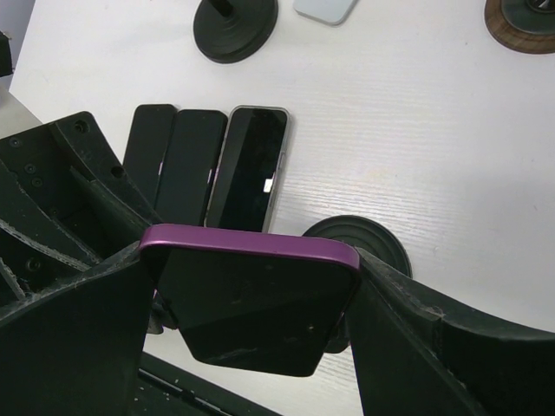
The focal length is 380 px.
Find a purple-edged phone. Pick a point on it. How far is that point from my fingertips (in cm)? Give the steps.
Where the fingertips would meet: at (248, 252), depth ≈ 14.9 cm
Purple-edged phone: at (256, 288), depth ≈ 12.1 cm
Ahead = object depth − fingertip depth = 12.1 − 14.9 = -2.8 cm
Right of the fingertips ≈ 0.3 cm
Down from the fingertips ≈ 0.8 cm
Total distance = √(ahead² + right² + down²) = √((-2.8)² + 0.3² + 0.8²) = 2.9 cm
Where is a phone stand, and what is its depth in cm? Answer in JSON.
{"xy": [233, 22], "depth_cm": 44.3}
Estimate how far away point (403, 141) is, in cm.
35.3
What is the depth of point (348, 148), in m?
0.375
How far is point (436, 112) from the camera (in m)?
0.344
